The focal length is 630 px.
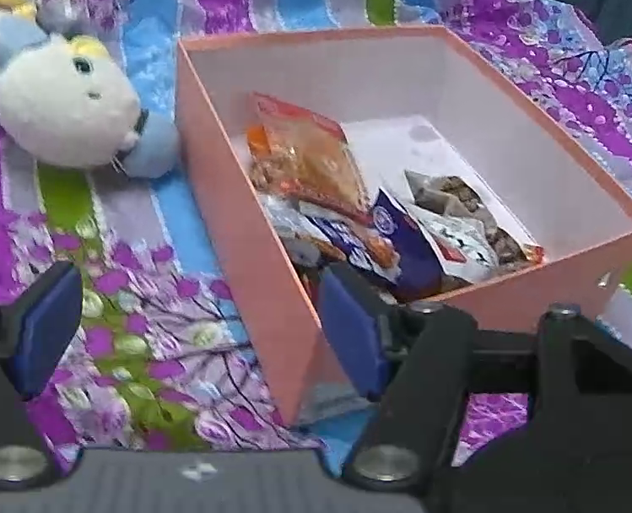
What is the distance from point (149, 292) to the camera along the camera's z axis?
1.612 feet

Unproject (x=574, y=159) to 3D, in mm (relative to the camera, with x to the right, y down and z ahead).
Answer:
(238, -77, 540)

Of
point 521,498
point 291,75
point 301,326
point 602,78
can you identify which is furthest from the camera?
point 602,78

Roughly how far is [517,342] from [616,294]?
21.27 inches

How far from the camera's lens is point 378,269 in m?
0.502

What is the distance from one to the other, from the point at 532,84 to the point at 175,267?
57.3 centimetres

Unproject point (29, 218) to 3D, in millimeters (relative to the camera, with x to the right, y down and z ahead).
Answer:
(-247, -27, 509)

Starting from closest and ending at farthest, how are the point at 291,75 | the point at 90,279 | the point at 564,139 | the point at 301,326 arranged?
1. the point at 301,326
2. the point at 90,279
3. the point at 564,139
4. the point at 291,75

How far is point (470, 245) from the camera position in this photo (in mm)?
474

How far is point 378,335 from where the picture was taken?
0.369 ft

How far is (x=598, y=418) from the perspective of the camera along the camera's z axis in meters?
0.074

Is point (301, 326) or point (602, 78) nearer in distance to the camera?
point (301, 326)

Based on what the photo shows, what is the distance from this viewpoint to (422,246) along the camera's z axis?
0.439 metres

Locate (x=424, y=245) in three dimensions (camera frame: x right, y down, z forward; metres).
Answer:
(0.075, -0.006, 0.435)

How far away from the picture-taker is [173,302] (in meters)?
0.491

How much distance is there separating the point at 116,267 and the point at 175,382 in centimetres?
12.3

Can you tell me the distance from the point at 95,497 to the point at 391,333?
0.065m

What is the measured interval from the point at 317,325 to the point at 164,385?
145 millimetres

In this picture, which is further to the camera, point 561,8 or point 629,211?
point 561,8

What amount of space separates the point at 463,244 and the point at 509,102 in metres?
0.207

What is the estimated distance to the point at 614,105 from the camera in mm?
831

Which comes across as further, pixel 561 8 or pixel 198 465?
pixel 561 8

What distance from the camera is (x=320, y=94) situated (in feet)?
2.173
